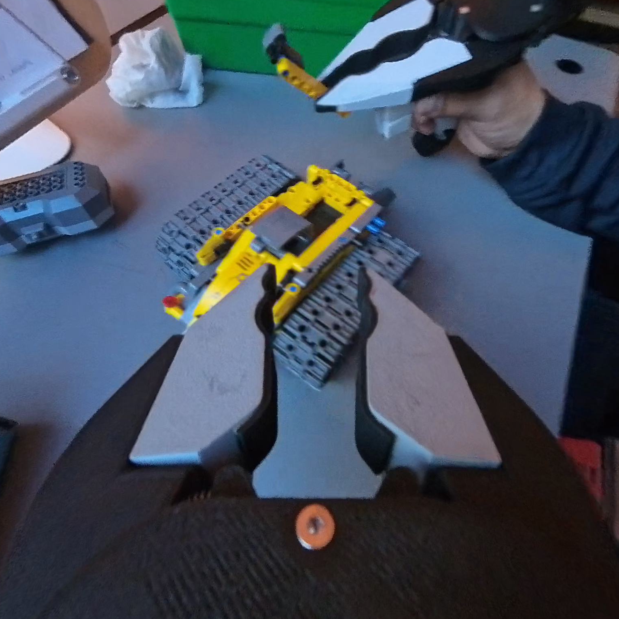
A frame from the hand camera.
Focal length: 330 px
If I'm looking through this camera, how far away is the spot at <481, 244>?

11.2 inches

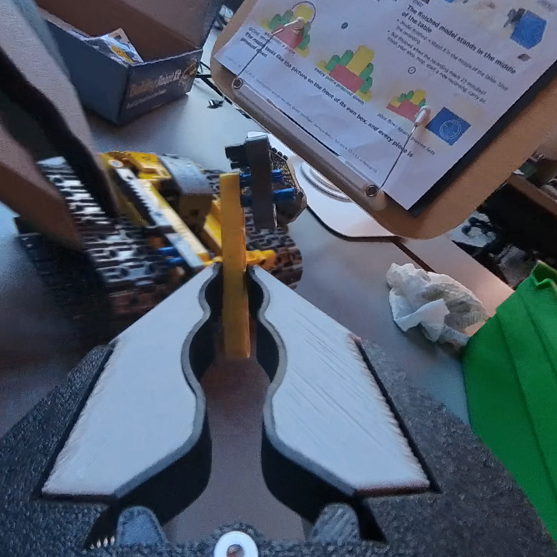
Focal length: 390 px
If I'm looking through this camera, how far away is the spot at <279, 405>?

3.1 inches

